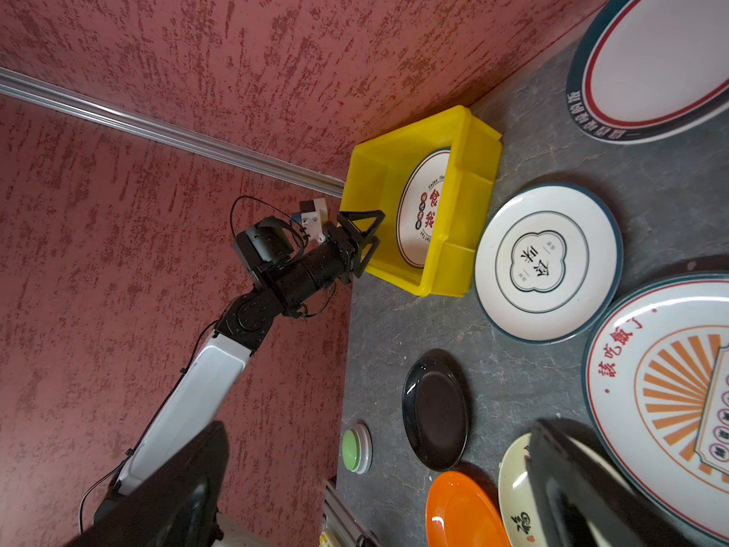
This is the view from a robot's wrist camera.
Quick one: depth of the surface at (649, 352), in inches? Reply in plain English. From the viewpoint of this photo, the surface at (649, 352) is 10.6 in away.
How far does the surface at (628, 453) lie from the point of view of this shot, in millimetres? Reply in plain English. Measured from the camera, the surface at (628, 453) is 268 mm away.
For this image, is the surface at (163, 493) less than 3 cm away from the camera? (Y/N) N
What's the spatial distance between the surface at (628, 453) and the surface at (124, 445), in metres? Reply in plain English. The 3D distance between the surface at (628, 453) and the surface at (124, 445) comes to 0.801 m.
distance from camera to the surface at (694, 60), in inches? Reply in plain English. The surface at (694, 60) appears at a camera distance of 10.4 in.
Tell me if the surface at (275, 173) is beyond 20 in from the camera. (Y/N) Y
